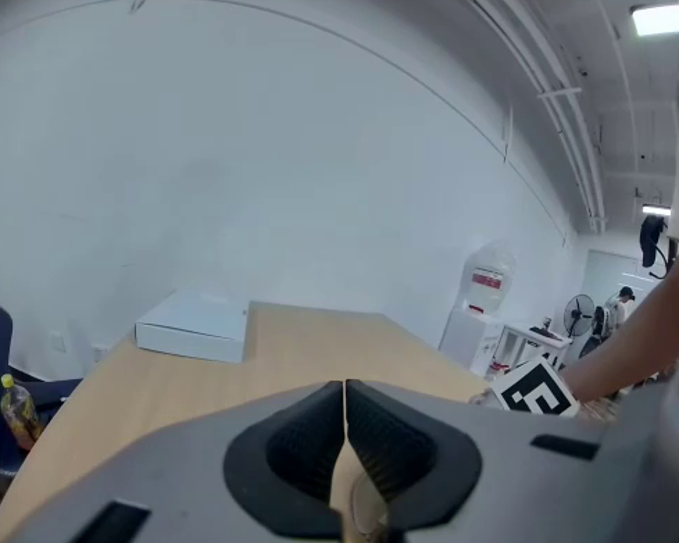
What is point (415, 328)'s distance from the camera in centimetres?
125.4

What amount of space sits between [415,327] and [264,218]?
1.061 meters

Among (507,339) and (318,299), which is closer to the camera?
(318,299)

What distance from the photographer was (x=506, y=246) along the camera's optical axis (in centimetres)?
116.0

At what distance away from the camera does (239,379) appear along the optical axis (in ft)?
1.253

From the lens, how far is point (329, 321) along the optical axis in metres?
0.847

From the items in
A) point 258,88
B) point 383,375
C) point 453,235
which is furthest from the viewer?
point 453,235

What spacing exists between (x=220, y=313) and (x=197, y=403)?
263 mm

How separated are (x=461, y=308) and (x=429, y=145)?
3.499ft

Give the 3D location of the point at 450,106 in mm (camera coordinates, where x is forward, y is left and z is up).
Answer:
(1037, -708, 1053)

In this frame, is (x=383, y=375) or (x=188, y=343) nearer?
(x=188, y=343)

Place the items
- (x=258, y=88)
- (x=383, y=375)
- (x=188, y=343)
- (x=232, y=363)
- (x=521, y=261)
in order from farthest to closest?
(x=521, y=261)
(x=258, y=88)
(x=383, y=375)
(x=232, y=363)
(x=188, y=343)

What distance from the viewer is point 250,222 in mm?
784

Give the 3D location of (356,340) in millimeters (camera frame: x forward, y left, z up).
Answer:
(712, -59, -244)

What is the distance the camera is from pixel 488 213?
4.387 ft

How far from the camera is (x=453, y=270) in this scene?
128.8 centimetres

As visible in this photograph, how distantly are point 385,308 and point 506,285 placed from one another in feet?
2.724

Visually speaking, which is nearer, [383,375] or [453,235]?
[383,375]

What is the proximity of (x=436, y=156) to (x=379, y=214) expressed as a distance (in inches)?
21.21

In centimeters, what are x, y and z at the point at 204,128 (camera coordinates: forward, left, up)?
(63.5, 52.1, 55.6)

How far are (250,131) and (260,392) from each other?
888 millimetres

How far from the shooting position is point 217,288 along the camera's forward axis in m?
0.782

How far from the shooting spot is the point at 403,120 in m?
0.938
